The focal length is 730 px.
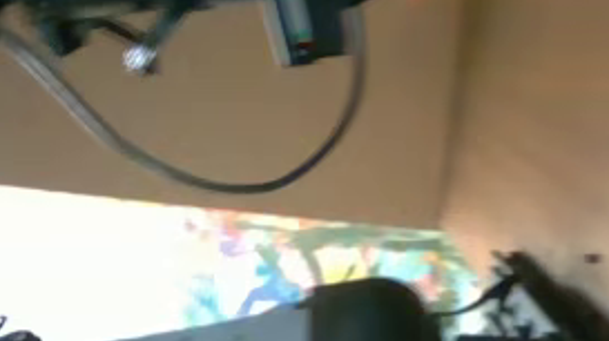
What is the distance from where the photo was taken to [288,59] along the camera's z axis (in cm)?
30.3

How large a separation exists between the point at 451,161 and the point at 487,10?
210 millimetres

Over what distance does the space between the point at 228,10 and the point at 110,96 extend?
0.184 meters

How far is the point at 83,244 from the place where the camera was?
1.740 meters

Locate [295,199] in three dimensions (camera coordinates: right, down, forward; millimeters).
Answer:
(-8, 37, 970)

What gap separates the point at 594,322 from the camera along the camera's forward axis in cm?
43.8

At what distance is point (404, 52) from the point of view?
93.7cm

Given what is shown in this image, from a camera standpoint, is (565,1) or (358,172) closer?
(565,1)

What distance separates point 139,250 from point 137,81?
0.866 metres

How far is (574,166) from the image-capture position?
1.606 ft

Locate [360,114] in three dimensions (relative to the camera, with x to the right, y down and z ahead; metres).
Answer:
(0.076, -0.074, 0.951)

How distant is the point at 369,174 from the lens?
3.167ft

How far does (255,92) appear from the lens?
942 mm

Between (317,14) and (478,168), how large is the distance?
0.521 meters

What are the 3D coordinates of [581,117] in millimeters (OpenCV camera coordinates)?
(194, -37, 485)

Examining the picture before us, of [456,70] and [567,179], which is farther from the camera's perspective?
[456,70]

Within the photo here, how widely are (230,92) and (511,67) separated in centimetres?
39.9

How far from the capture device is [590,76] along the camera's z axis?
0.470 m

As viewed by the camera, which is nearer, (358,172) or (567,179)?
(567,179)

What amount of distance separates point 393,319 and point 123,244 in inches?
55.91

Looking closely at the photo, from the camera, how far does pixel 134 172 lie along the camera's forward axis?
1.007m
